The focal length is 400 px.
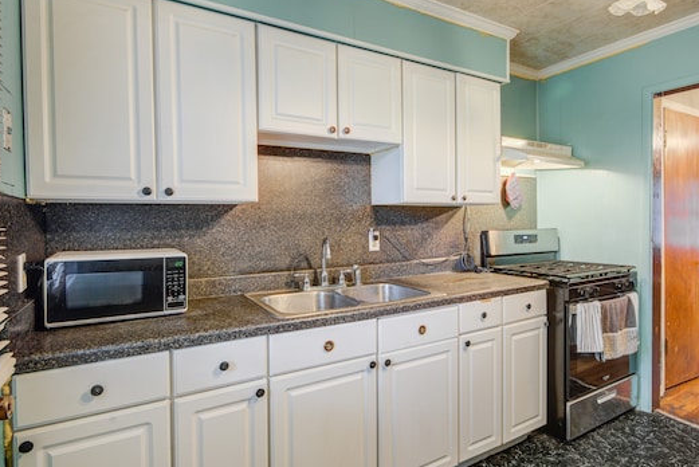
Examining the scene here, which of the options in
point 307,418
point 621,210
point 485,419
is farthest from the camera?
point 621,210

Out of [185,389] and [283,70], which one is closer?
[185,389]

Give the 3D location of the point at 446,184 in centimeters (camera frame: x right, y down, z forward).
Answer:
(57, -29, 234)

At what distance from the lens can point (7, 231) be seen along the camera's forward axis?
125 cm

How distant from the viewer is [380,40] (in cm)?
205

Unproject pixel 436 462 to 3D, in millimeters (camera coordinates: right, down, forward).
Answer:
(426, 1105, 1941)

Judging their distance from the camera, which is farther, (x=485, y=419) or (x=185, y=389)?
(x=485, y=419)

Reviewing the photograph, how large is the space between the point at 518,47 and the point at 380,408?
8.42ft

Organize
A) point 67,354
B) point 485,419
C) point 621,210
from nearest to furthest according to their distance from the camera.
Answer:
point 67,354 → point 485,419 → point 621,210

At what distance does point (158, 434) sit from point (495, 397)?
5.34 ft

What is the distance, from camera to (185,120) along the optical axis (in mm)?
1652

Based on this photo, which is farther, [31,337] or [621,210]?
[621,210]

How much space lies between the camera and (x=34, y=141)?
55.9 inches

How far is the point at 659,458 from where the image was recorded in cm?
215

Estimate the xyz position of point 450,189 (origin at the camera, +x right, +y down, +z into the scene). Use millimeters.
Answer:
(601, -260, 2351)

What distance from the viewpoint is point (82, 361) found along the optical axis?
1.25 meters

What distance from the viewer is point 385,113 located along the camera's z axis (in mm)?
2101

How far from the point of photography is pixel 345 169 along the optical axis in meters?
2.37

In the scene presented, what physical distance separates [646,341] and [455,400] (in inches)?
64.3

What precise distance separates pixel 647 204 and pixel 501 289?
1.38m

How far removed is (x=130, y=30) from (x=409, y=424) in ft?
6.58

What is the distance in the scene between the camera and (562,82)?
10.1ft

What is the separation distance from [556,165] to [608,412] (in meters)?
1.69
